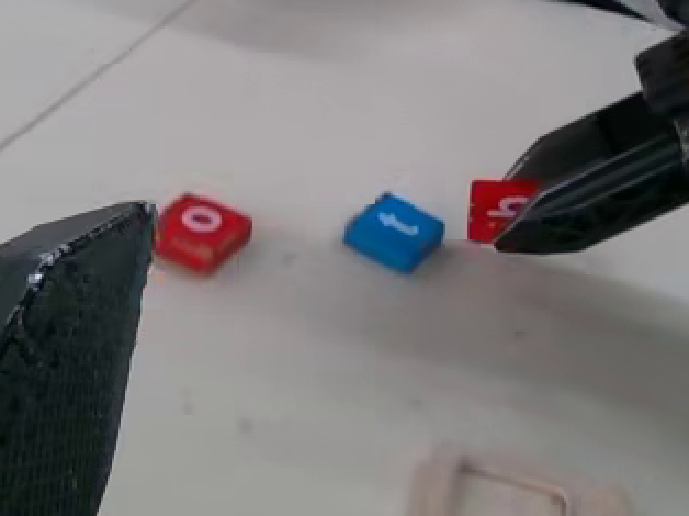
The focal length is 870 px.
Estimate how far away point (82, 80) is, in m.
0.40
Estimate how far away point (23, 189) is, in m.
0.32
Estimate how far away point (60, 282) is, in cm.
7.6
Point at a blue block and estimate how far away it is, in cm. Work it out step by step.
Position in the image: (391, 233)
Opposite edges: (361, 215), (430, 253)
Span in the image = √((430 - 361)² + (253 - 215)²) = 79 px
True span ≈ 3.0 cm
Depth = focal length · true span / span in the image = 870 · 3.0 / 79 = 33.0 cm
